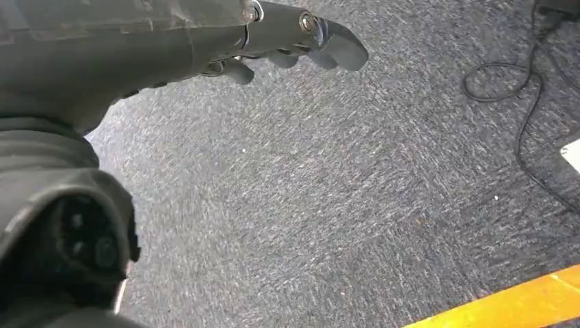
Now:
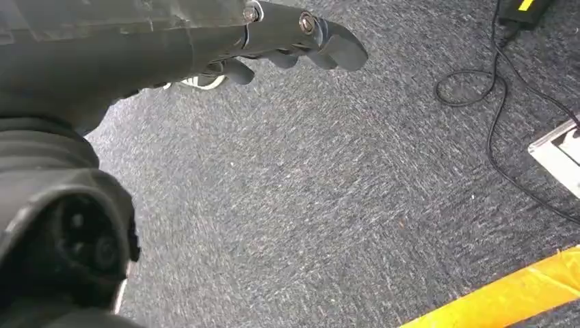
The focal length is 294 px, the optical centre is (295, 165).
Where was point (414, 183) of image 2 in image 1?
[434, 180]
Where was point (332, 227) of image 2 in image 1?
[344, 221]
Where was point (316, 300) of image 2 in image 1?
[325, 292]
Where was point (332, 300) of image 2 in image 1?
[341, 293]
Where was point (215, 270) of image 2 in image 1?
[224, 256]
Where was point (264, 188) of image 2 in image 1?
[276, 177]
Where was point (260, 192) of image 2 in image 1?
[272, 180]
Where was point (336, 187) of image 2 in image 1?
[350, 180]
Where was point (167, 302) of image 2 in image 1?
[176, 284]
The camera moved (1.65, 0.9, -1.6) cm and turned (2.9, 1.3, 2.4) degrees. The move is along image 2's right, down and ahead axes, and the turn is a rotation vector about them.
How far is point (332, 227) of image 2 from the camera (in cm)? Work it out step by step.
Match in image 1: (344, 221)
Lens distortion: small
Without the rotation = (344, 221) rotated by (-2.9, -1.3, -2.4) degrees = (340, 234)
Parallax in x = 340 − 332 = 8 px, too small to triangulate
Depth by eye ≈ 58.2 cm
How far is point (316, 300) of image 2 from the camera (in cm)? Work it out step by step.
Match in image 1: (325, 292)
Lens distortion: small
Without the rotation = (325, 292) rotated by (-2.9, -1.3, -2.4) degrees = (325, 308)
Parallax in x = 325 − 316 = 9 px, too small to triangulate
Depth by eye ≈ 56.6 cm
